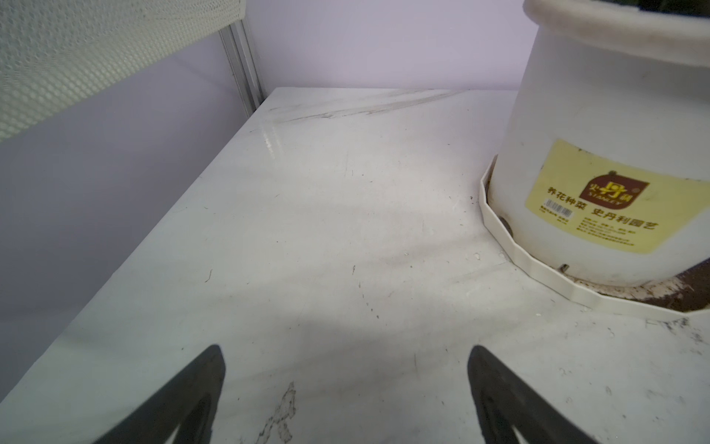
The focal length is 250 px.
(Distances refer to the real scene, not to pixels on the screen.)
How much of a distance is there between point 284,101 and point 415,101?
0.203 m

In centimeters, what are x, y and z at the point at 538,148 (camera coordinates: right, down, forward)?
(11.8, -4.0, 15.4)

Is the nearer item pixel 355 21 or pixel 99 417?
pixel 99 417

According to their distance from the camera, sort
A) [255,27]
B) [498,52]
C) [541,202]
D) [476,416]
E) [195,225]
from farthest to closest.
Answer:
[255,27] > [498,52] > [195,225] > [541,202] > [476,416]

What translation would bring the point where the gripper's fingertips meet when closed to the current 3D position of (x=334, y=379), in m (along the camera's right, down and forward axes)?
(-0.008, 0.040, 0.057)

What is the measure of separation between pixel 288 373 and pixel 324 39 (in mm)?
405

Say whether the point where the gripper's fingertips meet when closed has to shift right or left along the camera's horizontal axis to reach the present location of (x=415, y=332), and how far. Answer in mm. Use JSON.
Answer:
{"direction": "right", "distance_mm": 45}

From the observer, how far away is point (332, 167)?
0.281 metres

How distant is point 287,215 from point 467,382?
184mm

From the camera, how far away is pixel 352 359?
0.514ft

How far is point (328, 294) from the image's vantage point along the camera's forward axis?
0.186 m

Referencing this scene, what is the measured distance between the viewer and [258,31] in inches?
15.25

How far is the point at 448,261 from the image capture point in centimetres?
19.4

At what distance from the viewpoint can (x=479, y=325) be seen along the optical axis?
0.532 ft

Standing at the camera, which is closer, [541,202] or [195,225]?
[541,202]

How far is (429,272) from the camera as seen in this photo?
0.189m

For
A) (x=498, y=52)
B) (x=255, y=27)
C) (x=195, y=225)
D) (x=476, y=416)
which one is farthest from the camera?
(x=255, y=27)

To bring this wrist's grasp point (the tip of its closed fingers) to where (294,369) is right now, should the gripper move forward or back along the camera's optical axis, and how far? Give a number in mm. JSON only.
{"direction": "forward", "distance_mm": 62}

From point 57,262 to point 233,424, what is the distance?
202 mm

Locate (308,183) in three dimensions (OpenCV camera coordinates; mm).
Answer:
(-43, -35, 268)

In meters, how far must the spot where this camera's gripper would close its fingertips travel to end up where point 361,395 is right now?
0.068

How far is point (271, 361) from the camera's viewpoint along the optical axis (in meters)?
0.160

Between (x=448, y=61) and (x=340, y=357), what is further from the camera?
(x=448, y=61)

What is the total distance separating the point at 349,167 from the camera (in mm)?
278

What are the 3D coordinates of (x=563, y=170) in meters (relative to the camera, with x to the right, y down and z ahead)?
(0.124, -0.026, 0.144)

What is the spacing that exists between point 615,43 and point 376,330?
174 millimetres

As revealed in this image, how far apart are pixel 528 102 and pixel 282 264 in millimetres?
202
